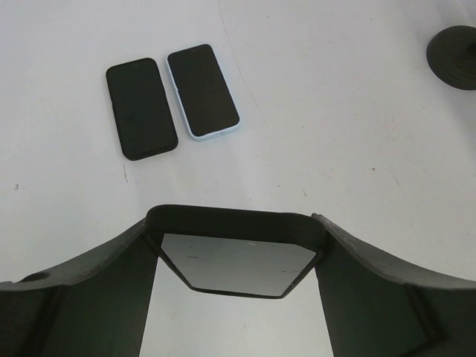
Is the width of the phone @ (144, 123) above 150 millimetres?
No.
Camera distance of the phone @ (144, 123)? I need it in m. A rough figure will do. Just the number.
0.40
